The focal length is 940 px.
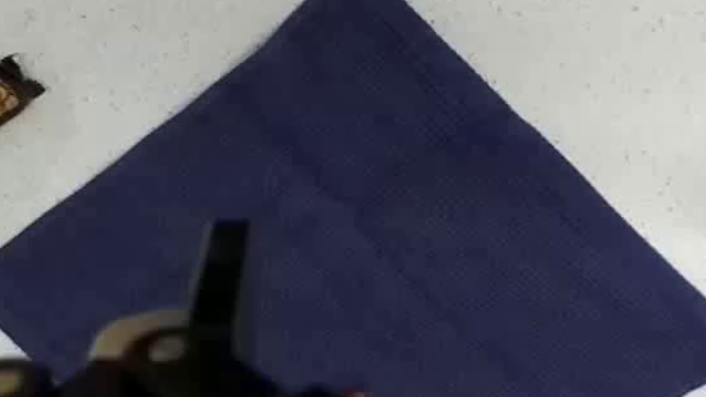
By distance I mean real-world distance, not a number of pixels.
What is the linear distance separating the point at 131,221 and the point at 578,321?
0.894 ft

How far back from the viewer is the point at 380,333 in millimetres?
582

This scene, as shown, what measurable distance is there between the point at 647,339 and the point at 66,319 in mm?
356

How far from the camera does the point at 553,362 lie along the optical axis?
0.582 metres

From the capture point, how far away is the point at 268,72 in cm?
51.9

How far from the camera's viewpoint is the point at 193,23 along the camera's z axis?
51.1cm

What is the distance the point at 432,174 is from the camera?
537 millimetres

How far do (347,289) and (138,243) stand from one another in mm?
129

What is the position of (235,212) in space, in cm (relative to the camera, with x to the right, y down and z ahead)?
(-6.9, 0.8, 55.4)

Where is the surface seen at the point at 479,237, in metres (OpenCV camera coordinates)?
(0.073, 0.022, 0.551)

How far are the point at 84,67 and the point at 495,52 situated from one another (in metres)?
0.229

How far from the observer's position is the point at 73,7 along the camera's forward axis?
51.1cm

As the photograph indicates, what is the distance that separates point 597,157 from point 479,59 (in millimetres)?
88

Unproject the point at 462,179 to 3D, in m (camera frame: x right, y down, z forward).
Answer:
(0.062, -0.011, 0.538)

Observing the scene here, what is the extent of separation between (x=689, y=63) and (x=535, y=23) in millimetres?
85

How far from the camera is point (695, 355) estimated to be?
1.888ft

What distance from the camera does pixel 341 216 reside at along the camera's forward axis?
1.811 ft

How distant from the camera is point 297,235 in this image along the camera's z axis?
55.8 cm
